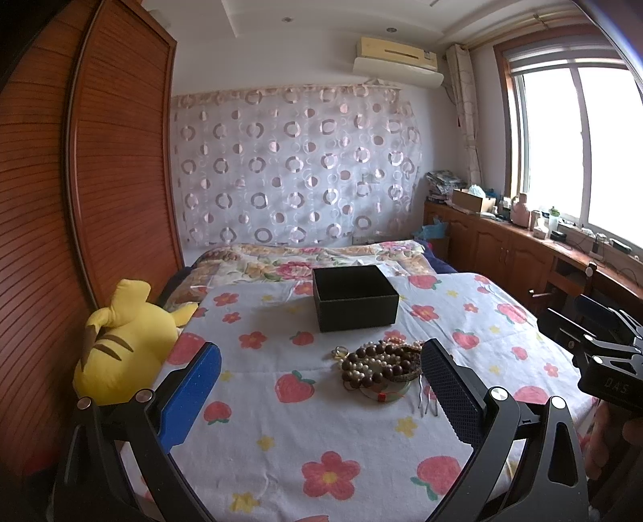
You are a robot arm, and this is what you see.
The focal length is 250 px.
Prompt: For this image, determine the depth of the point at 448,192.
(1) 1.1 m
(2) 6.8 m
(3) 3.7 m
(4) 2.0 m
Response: (4)

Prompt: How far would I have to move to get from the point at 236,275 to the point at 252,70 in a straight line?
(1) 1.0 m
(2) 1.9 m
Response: (2)

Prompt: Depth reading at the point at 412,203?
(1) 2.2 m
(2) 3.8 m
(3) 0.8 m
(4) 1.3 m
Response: (1)

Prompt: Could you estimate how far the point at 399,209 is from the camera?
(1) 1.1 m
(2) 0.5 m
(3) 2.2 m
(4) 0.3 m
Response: (3)

